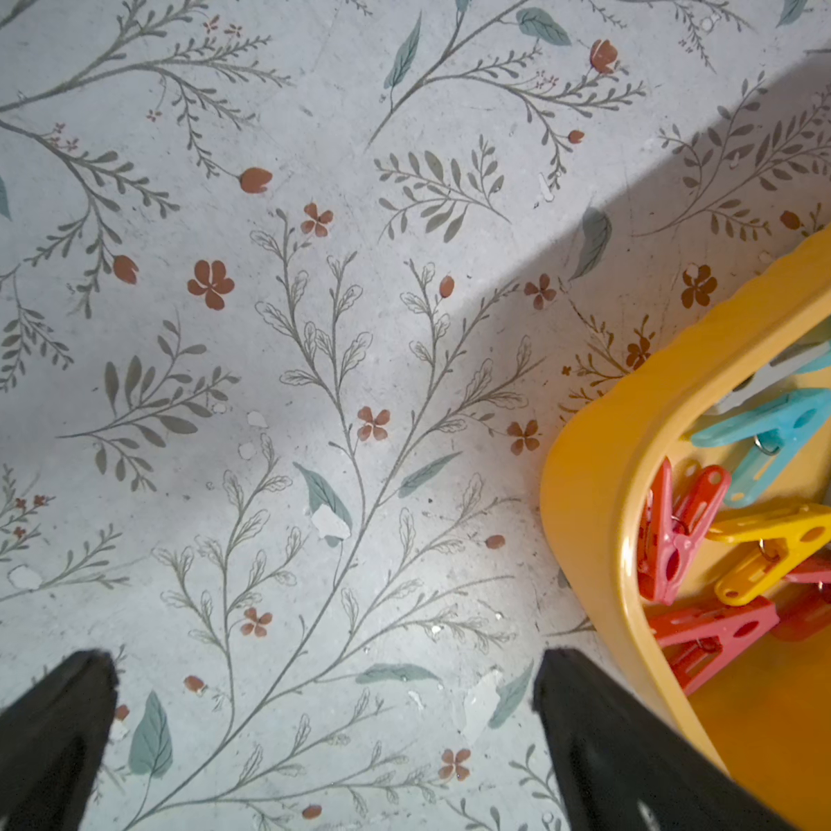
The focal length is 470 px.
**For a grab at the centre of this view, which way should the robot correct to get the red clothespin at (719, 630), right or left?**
right

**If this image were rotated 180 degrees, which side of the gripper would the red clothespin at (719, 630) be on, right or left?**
left

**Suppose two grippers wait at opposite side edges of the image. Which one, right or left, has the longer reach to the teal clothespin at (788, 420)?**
left

